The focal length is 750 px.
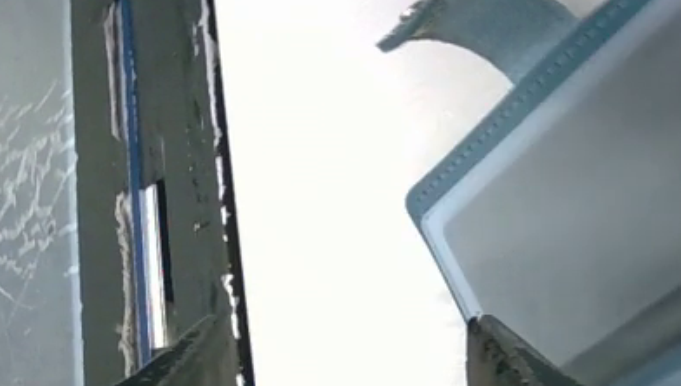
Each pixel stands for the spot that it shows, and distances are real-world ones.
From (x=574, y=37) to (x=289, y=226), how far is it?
0.113 meters

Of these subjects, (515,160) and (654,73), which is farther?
(515,160)

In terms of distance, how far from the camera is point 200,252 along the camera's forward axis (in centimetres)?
28.5

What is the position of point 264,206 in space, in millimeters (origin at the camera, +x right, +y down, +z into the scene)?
(-26, 5, 261)

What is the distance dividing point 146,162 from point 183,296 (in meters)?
0.069

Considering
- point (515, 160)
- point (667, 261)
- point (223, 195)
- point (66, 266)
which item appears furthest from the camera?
point (66, 266)

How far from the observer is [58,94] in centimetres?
40.5

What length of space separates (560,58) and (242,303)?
14.0 centimetres

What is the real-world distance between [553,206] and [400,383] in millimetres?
68

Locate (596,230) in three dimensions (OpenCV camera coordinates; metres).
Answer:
(0.054, 0.008, 0.156)

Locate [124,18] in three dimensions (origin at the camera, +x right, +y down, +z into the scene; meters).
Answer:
(-0.100, -0.081, 0.357)

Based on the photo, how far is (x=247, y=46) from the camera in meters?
0.283

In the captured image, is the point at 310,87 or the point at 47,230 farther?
the point at 47,230

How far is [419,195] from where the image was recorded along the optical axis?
0.203m

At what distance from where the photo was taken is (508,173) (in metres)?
0.175

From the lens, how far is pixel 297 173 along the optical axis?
0.249m

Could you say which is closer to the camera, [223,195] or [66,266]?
[223,195]

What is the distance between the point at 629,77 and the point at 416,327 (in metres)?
0.085

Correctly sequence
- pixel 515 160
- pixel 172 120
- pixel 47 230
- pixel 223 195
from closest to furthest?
pixel 515 160 < pixel 223 195 < pixel 172 120 < pixel 47 230

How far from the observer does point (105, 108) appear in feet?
1.179

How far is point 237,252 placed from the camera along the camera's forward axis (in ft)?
0.882

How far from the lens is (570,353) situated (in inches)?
6.13

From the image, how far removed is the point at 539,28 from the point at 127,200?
208mm
